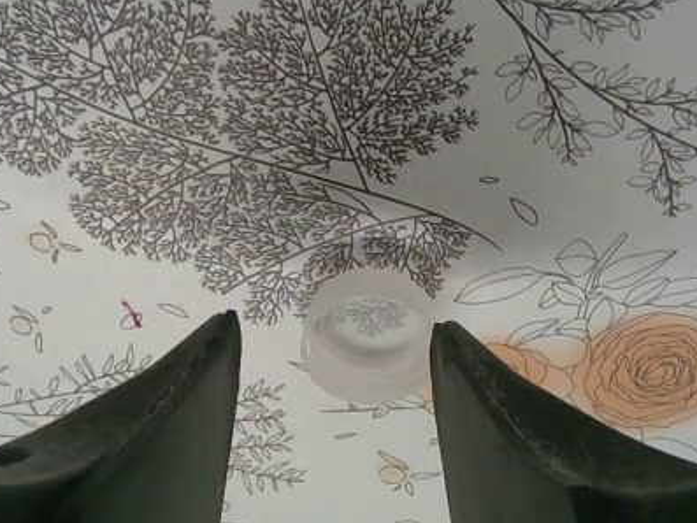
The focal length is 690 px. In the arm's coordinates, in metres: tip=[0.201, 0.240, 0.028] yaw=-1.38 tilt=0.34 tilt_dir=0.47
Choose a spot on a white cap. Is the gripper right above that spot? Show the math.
White cap: at (369, 329)
Going straight down, the gripper lands at: (341, 289)
Gap right in the image: about 0.007 m
Gap up in the image: about -0.012 m
Image right, in the arm's axes = (cos(yaw), sin(yaw)) = (cos(-1.38), sin(-1.38)) = (0.190, -0.982)
Image up, in the arm's axes = (-sin(yaw), cos(yaw)) = (0.982, 0.190)
Move = gap right * image right + gap up * image up = 0.007 * (0.190, -0.982) + (-0.012) * (0.982, 0.190) = (-0.010, -0.009) m
New position = tip + move = (0.201, 0.240) + (-0.010, -0.009) = (0.191, 0.231) m
Distance to move = sqrt((-0.010)^2 + (-0.009)^2) = 0.013 m
Lined up (within 0.02 m)? 0.013 < 0.02, so yes
